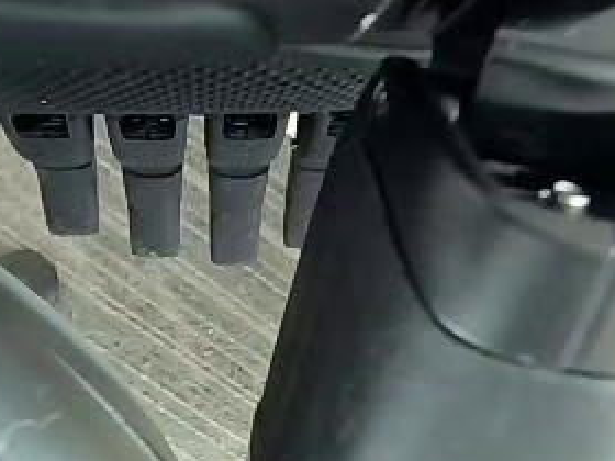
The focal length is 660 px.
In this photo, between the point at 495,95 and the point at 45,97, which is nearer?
the point at 495,95

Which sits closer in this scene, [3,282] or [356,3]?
[356,3]

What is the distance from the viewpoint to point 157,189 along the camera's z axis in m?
0.157

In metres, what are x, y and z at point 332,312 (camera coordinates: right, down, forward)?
(0.002, 0.008, 0.069)

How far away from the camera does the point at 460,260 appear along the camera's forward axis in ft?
0.190

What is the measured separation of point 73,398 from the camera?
0.272 feet

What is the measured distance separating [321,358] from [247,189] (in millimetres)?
92

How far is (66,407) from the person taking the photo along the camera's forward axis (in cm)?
8.0

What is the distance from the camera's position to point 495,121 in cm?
6.4

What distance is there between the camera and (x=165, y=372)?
61.1cm

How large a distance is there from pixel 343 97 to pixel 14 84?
0.146 feet

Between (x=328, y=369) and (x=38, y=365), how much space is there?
0.123 feet

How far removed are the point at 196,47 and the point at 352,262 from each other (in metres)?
0.026

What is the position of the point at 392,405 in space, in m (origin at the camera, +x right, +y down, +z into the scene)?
(0.008, 0.017, 0.065)

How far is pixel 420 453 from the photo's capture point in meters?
0.066

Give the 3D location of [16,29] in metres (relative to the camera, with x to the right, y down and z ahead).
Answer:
(-0.027, -0.018, 0.058)

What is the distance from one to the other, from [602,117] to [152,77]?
0.176 feet

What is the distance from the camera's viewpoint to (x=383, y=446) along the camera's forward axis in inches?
2.64

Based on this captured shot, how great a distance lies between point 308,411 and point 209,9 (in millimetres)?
43

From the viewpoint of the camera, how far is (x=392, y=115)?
63mm
